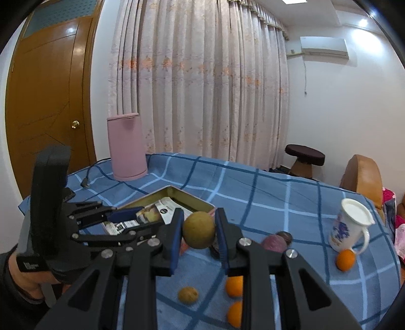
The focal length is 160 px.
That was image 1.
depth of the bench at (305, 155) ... 1.61 metres.
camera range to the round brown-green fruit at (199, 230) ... 0.10 metres.
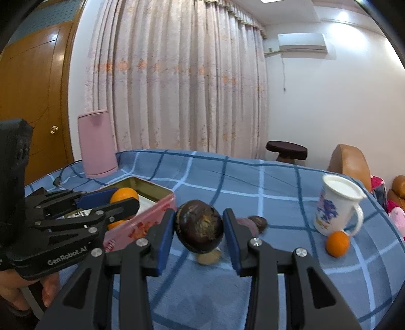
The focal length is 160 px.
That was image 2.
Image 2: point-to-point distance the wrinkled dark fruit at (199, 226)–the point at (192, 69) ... 1.56 metres.
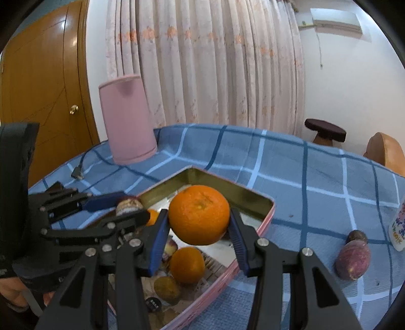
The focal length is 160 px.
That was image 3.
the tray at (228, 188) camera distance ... 0.22 metres.
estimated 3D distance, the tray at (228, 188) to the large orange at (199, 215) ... 0.13 metres.
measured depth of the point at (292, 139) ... 0.30 metres.
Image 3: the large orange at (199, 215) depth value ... 0.10 metres.
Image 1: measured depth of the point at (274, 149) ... 2.20 metres.
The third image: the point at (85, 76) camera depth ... 0.67 metres.
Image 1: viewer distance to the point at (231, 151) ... 1.66 metres.
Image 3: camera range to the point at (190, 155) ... 0.38 metres.
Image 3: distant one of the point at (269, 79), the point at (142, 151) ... The point at (269, 79).
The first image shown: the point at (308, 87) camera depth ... 1.67 metres.
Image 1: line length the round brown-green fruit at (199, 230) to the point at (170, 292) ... 0.17 metres.
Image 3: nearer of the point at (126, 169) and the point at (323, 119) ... The point at (126, 169).
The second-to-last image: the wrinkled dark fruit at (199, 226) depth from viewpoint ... 0.11 metres.
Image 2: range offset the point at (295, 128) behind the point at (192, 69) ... 0.75 metres.
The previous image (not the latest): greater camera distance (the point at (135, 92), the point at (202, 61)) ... The point at (202, 61).
